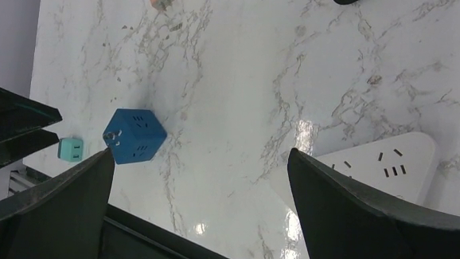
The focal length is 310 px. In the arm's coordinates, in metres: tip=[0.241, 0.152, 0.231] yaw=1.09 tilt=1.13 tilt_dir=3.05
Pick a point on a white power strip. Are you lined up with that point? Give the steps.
White power strip: at (397, 165)
Going straight down, the gripper lands at: (333, 154)
Error right in the picture ≈ 0.060 m
Error up in the picture ≈ -0.009 m
Picture right, in the arm's axes = (cos(yaw), sin(yaw)) = (cos(1.09), sin(1.09)) = (0.462, 0.887)
Picture up, in the arm's axes = (-sin(yaw), cos(yaw)) = (-0.887, 0.462)
Move = error right × picture right + error up × picture up = 0.060 × (0.462, 0.887) + (-0.009) × (-0.887, 0.462) = (0.036, 0.049) m
Goal = tip + move = (0.241, 0.152) + (0.036, 0.049) = (0.277, 0.201) m
Distance to move = √(0.036² + 0.049²) = 0.061 m
Lined up (within 0.02 m)? 0.061 ≥ 0.02, so no
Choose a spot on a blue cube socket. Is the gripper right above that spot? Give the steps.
Blue cube socket: at (134, 135)
Going straight down, the gripper lands at: (333, 154)
Error right in the picture ≈ -0.241 m
Error up in the picture ≈ 0.028 m
Picture right, in the arm's axes = (cos(yaw), sin(yaw)) = (cos(1.09), sin(1.09)) = (0.462, 0.887)
Picture up, in the arm's axes = (-sin(yaw), cos(yaw)) = (-0.887, 0.462)
Move = error right × picture right + error up × picture up = -0.241 × (0.462, 0.887) + 0.028 × (-0.887, 0.462) = (-0.136, -0.201) m
Goal = tip + move = (0.241, 0.152) + (-0.136, -0.201) = (0.105, -0.049) m
Distance to move = √((-0.136)² + (-0.201)²) = 0.243 m
Lined up (within 0.02 m)? 0.243 ≥ 0.02, so no
